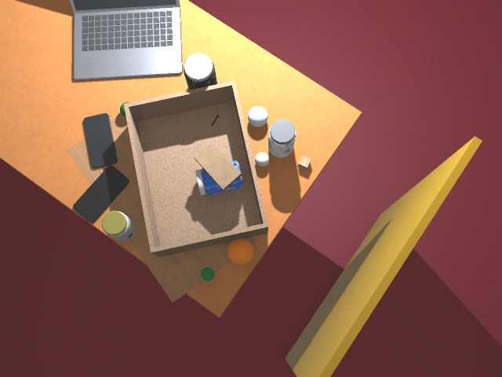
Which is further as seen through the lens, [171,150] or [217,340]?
[217,340]

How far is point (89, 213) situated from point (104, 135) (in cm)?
22.3

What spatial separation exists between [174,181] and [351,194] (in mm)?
1063

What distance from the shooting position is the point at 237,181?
152.0 centimetres

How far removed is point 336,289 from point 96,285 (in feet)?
3.23

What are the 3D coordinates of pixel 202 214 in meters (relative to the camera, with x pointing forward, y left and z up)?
(1.568, 0.131, -0.072)

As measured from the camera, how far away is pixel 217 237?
4.713 ft

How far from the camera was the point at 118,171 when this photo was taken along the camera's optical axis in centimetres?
159.2

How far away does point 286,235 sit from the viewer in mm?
2404

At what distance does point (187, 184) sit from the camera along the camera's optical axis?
1586 millimetres

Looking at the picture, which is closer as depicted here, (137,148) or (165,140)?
(137,148)

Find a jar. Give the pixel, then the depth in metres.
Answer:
(281, 138), 1.476 metres

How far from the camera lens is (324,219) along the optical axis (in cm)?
241.6

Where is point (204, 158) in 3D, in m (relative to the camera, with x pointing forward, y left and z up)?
(1.501, 0.122, 0.079)

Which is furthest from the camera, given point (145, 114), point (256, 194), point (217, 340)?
point (217, 340)

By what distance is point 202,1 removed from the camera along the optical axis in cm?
264.0

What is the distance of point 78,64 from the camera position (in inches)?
65.29

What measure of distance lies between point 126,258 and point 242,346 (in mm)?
597
